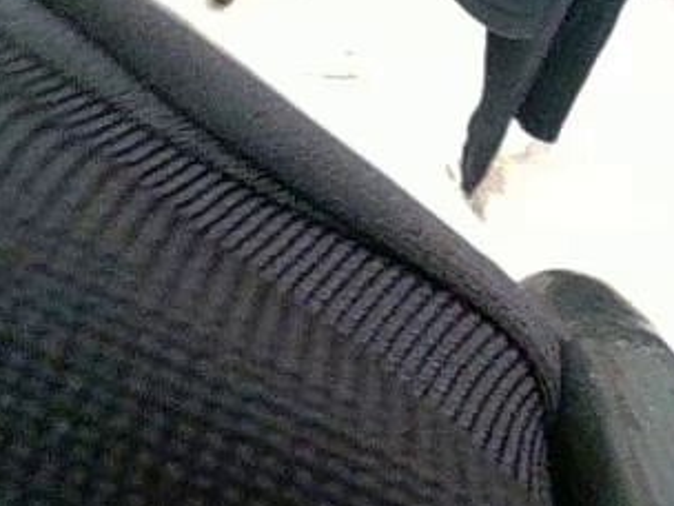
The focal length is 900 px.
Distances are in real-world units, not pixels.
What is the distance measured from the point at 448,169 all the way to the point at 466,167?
0.242ft

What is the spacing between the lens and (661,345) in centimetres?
7.8

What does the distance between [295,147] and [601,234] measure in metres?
1.12

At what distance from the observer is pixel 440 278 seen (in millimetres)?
70

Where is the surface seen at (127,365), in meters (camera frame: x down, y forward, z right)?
(0.007, 0.057, -0.014)

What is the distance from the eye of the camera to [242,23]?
1242 mm

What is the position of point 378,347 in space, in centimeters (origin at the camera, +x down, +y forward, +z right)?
(0.7, 6.6, 0.3)

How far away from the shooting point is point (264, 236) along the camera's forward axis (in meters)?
0.07

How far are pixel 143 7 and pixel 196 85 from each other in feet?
0.03

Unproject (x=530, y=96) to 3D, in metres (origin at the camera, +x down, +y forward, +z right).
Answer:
(-0.169, 0.987, 0.212)

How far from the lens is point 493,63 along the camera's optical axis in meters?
0.93

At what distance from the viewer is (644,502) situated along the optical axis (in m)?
0.06

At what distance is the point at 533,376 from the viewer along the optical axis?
0.230 feet

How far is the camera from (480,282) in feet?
0.24

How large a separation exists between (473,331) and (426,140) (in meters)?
1.12

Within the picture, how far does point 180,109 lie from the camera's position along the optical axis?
7.2 cm
